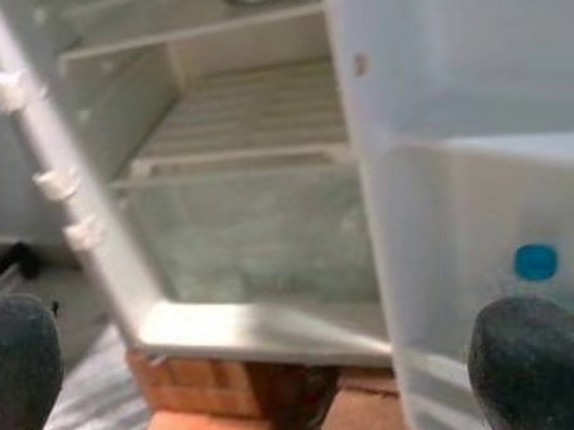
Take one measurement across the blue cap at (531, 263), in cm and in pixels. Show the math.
Real size ≈ 3.1 cm
Edge pixels: (516, 263), (558, 263)
Size in the image = 558 - 516 = 42 px
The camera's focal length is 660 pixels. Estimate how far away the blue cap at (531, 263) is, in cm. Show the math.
Distance from the camera = focal length * real size / size in the image = 660 * 3.1 / 42 = 48.7 cm
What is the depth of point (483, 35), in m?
0.441
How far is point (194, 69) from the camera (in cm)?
102.5
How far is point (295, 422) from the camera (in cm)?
107.5
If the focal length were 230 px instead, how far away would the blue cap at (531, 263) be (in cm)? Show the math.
Distance from the camera = focal length * real size / size in the image = 230 * 3.1 / 42 = 17.0 cm
